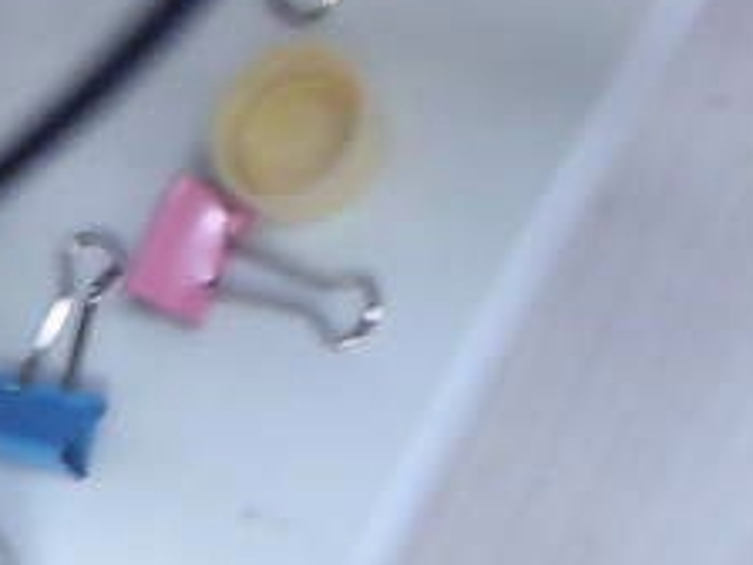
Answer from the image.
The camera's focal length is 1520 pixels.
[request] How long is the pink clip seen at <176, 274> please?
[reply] 0.026 m.
